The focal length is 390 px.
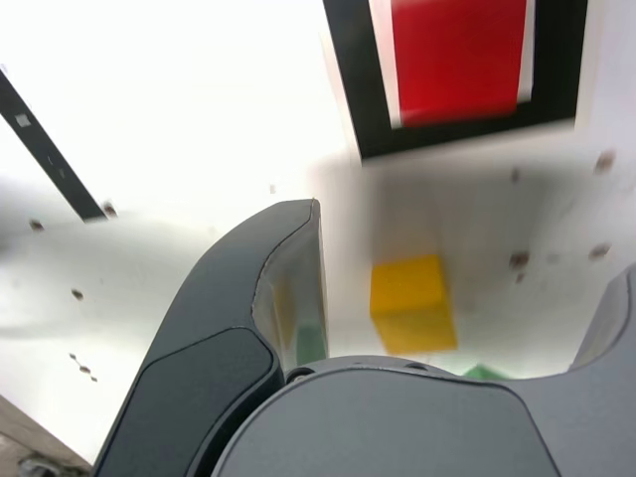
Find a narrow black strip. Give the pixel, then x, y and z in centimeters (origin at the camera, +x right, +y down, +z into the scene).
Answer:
(50, 150), at (-15.5, -5.2, 22.5)

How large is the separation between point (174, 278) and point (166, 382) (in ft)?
0.73

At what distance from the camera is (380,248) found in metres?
0.23

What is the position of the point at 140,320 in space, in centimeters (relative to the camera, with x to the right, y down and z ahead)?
(-14.1, 6.6, 31.3)

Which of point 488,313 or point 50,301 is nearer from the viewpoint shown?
point 488,313

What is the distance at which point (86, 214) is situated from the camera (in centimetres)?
25.1

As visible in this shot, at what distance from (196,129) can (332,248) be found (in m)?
0.10

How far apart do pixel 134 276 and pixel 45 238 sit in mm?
66

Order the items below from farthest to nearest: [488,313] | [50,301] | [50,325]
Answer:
[50,325]
[50,301]
[488,313]

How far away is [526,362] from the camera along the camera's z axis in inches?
10.78

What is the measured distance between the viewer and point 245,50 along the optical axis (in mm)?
175

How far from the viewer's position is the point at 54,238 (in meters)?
0.27

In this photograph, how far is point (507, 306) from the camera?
9.62 inches

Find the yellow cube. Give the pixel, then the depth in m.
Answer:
(413, 303), 0.205 m

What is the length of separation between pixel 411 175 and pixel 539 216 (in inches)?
2.80

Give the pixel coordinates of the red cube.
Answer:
(457, 55)

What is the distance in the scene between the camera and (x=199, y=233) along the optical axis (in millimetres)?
246

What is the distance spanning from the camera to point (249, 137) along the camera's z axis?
201 millimetres

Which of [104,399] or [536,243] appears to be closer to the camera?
[536,243]

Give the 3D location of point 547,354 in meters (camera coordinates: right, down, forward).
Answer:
(0.160, 0.080, 0.266)
